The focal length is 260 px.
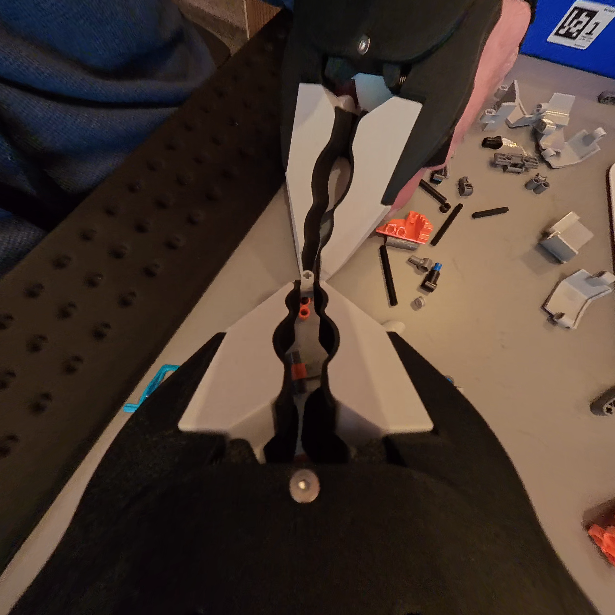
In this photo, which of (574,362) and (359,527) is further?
(574,362)

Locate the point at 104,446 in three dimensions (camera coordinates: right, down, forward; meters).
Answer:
(-0.114, 0.078, 0.145)

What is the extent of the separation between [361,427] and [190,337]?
0.135 metres

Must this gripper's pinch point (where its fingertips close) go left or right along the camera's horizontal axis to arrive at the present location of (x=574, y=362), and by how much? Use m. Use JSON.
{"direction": "right", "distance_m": 0.185}

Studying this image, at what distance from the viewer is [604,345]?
18.5 cm

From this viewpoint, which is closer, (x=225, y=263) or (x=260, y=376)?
(x=260, y=376)

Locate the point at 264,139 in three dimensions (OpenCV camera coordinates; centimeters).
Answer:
(-3.3, -12.7, 19.4)

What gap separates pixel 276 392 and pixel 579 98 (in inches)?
16.66

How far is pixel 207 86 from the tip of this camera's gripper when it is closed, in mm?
188

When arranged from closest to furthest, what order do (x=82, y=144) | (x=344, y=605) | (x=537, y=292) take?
(x=344, y=605) → (x=82, y=144) → (x=537, y=292)

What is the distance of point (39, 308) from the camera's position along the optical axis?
0.145 m

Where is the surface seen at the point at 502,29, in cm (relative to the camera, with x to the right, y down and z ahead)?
(8.4, -12.0, 11.2)

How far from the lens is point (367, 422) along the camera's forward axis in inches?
2.56

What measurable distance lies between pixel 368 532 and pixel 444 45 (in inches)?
6.02

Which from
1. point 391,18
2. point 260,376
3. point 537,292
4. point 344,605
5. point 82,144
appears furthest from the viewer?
point 537,292

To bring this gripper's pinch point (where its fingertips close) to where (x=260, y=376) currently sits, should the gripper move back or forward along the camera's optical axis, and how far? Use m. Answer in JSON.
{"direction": "back", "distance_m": 0.075}

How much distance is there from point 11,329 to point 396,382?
200 mm

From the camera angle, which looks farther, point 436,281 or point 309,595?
point 436,281

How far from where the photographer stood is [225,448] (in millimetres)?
61

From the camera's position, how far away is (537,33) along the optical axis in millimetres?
264

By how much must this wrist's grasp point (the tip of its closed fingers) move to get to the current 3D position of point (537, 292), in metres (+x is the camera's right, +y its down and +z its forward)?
(0.173, 0.003, 0.042)

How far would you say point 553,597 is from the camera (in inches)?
1.56

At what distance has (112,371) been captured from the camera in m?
0.142

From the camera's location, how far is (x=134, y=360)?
148mm

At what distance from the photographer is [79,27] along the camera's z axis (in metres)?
0.144

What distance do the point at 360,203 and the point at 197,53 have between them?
9.19 inches

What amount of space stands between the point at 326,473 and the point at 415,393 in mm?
35
